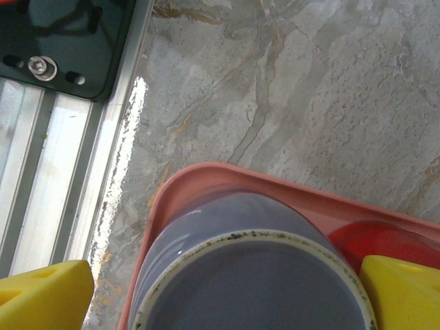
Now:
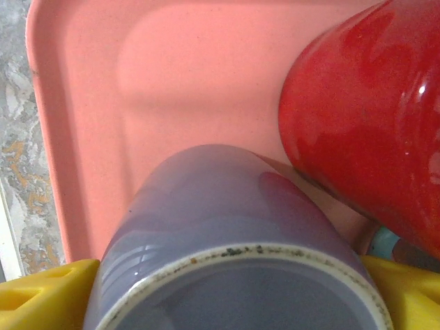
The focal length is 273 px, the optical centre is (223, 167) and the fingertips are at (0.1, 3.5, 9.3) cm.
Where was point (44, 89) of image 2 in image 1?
[151, 230]
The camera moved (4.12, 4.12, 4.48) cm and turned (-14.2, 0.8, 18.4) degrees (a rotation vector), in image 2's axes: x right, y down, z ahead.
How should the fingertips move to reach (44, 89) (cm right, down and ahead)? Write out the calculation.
Same point in image 1: (151, 230)
Lens distortion: small
Corrected for the turn = (151, 230) rotated by (14.2, -0.8, -18.4) degrees = (162, 182)
Shift in x = 162 − 44 = 118 px
Pixels from centre = 162 − 223 = -61 px
Depth = (focal length × move right − pixels from centre × move ahead) ÷ shift = (273 × 4.12 − (-61) × 4.48) ÷ 118 = (1124.76 − (-273.28)) ÷ 118 = 1398.04 ÷ 118 = 11.8 cm
Right of the camera = (x − centre x) × depth ÷ focal length = (44 − 223) × 11.8 ÷ 273 = -7.7 cm
Down from the camera = (y − centre y) × depth ÷ focal length = (89 − 167) × 11.8 ÷ 273 = -3.4 cm
Offset = (right, down, depth) − fingertips = (-7.7, -3.4, 11.8) − (0.1, 3.5, 9.3) = (-7.8, -6.9, 2.5) cm
Between the fingers? no
